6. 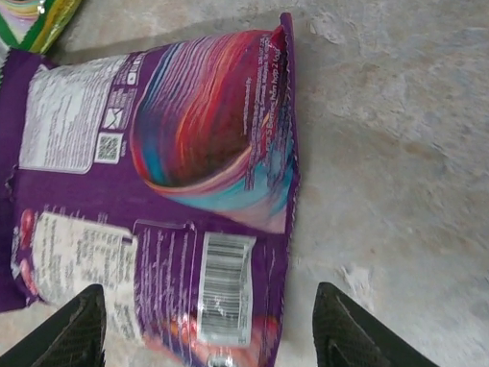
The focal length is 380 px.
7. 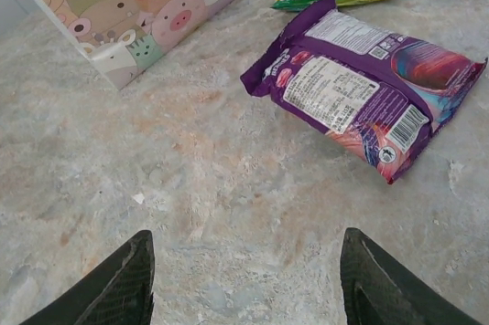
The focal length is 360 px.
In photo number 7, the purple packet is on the right.
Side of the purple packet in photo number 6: left.
